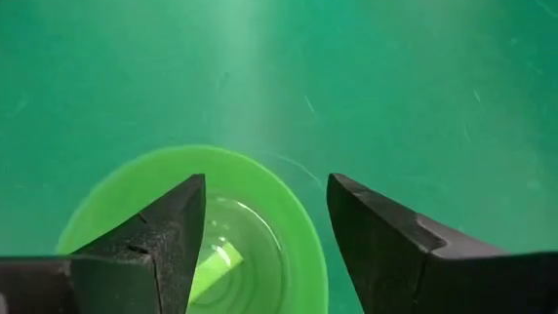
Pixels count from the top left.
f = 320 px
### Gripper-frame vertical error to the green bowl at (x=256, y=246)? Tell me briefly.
Should be 7.0 centimeters down.

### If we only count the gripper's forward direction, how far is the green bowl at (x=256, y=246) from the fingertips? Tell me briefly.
Something like 5.8 centimeters.

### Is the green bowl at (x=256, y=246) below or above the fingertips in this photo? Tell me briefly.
The green bowl at (x=256, y=246) appears below the fingertips in the photo.

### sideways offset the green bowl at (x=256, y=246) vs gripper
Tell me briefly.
Probably 0.5 centimeters to the left.

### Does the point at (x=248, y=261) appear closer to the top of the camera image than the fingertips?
No.

